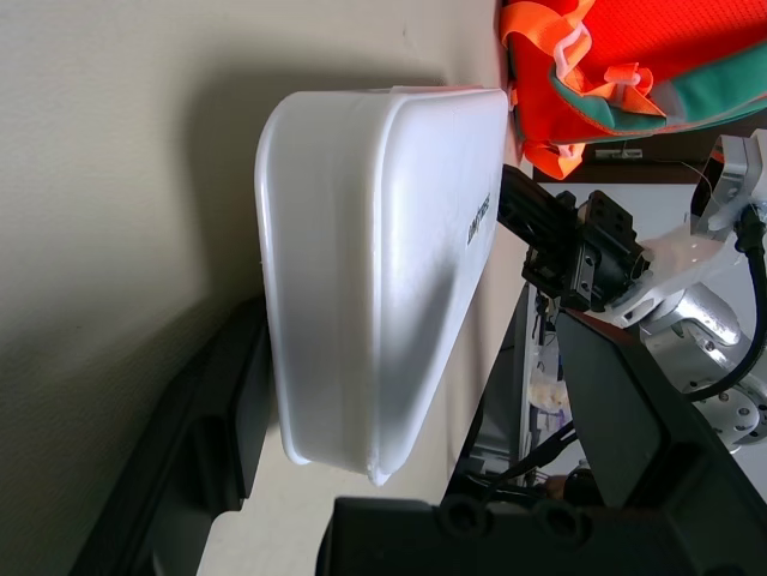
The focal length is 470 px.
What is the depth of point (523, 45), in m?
0.408
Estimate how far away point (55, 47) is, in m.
0.072
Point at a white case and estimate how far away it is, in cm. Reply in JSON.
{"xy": [379, 183], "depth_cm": 7.9}
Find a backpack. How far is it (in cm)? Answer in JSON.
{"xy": [605, 69], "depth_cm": 40.1}
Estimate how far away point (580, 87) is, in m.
0.399
